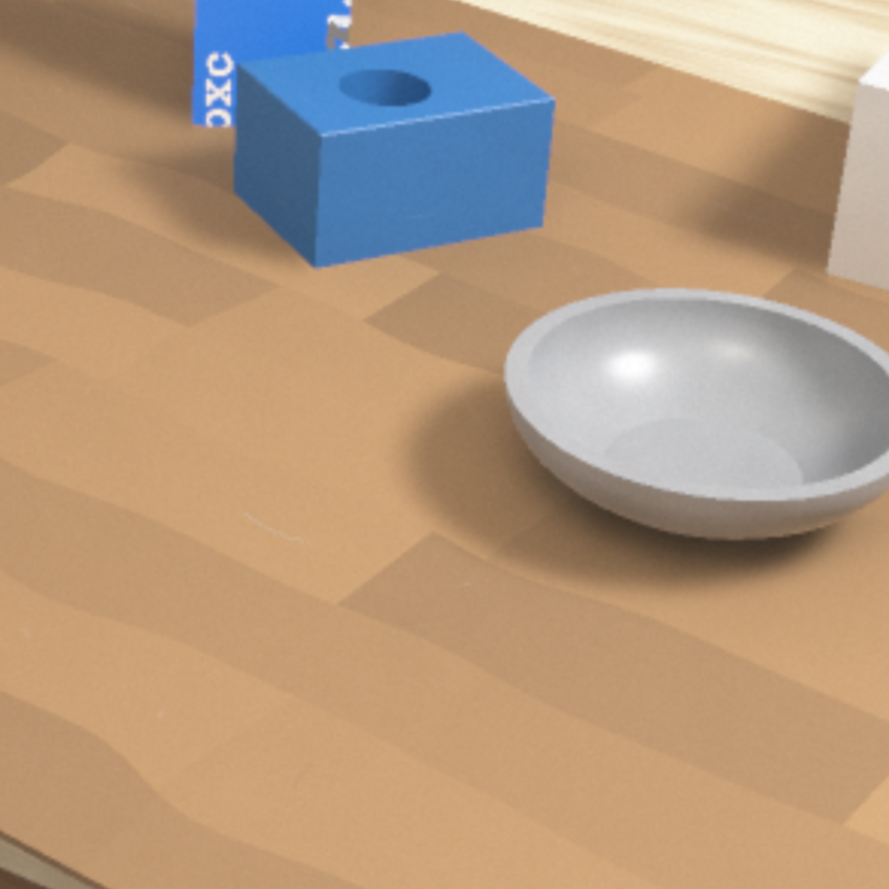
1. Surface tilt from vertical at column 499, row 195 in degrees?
0
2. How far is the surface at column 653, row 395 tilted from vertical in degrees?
59
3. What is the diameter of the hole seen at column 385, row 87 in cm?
2.3
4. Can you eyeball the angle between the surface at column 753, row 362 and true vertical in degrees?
43
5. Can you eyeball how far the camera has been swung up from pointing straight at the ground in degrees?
59
